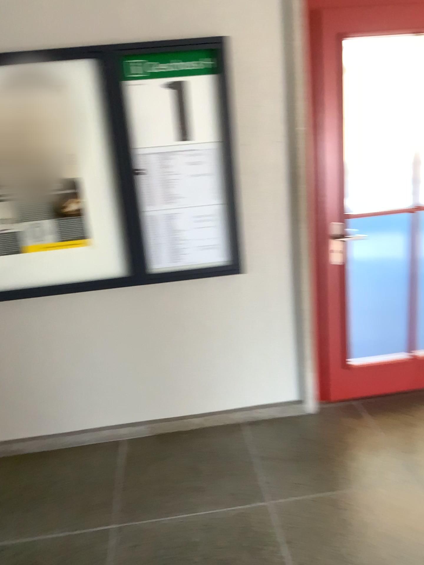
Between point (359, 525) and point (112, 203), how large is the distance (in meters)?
1.80

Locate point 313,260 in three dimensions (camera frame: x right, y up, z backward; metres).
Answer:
(0.55, 0.09, -2.54)

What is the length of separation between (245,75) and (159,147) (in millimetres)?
539

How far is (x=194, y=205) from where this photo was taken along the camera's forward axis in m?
2.40

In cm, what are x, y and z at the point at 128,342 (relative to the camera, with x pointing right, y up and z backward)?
(-45, -36, -256)

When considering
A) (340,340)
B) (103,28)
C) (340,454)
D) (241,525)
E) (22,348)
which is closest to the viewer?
(241,525)

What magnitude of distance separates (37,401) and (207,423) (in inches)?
37.4

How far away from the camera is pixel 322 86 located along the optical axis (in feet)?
7.53

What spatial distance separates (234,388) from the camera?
2.69 meters

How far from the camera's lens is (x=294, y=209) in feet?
8.07

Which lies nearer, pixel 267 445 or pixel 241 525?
pixel 241 525

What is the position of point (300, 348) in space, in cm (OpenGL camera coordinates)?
(51, -41, -269)

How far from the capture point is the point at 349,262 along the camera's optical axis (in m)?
2.59

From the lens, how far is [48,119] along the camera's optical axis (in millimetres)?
2221

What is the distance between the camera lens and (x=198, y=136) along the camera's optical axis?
2.31 meters

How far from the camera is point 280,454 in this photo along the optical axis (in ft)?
7.80

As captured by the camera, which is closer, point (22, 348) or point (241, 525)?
point (241, 525)

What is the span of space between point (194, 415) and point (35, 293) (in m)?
1.11

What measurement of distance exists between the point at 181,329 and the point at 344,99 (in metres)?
1.44

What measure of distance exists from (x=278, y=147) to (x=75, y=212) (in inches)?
41.7

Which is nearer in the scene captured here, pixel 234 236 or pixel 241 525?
pixel 241 525

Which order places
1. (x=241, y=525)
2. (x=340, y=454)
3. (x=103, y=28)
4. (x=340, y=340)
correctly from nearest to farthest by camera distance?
(x=241, y=525)
(x=103, y=28)
(x=340, y=454)
(x=340, y=340)

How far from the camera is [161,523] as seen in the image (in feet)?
6.58
